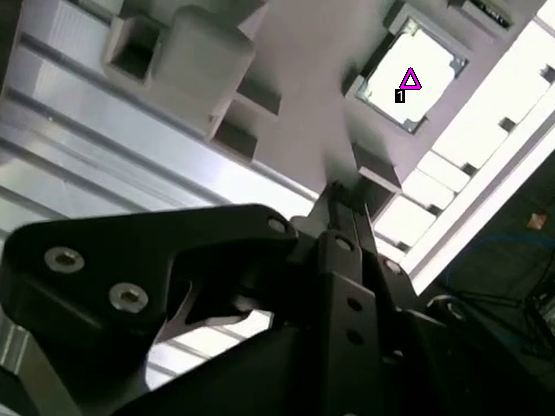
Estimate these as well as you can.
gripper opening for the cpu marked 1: 1.7 inches.
